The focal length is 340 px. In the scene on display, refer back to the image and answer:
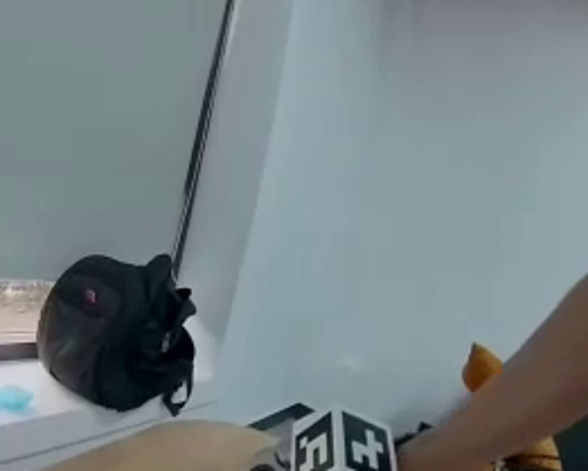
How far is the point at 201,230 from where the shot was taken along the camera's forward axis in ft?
3.646

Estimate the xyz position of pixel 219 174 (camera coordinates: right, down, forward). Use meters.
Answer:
(-0.223, -0.197, 1.118)

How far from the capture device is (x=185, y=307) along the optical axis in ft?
2.335

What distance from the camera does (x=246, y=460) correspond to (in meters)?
0.488

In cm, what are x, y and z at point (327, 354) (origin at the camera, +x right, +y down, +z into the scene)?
(20.9, 62.8, 187.8)

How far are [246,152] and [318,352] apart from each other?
116.7cm

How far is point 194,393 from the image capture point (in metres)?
0.928

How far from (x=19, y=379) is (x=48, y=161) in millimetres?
534

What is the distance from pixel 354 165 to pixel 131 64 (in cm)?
109.5

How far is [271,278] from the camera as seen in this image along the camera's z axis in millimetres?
1200

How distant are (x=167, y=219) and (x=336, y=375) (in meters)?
1.285

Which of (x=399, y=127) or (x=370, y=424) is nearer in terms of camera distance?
(x=370, y=424)

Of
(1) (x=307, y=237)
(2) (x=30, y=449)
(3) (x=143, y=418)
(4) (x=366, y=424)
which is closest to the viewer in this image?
(4) (x=366, y=424)

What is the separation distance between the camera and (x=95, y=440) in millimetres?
585

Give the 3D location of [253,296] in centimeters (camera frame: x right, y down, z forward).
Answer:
(-12.4, 19.2, 111.9)

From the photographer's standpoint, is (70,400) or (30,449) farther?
(70,400)

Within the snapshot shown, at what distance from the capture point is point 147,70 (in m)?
0.916

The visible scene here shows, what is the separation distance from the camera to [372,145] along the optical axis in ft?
6.290

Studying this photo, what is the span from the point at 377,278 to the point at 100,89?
4.963 ft

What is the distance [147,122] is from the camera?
93.6 cm

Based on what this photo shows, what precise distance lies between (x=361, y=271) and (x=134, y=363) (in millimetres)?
1445

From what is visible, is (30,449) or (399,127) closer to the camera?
(30,449)

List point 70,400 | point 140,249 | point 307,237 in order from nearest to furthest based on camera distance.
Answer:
1. point 70,400
2. point 140,249
3. point 307,237
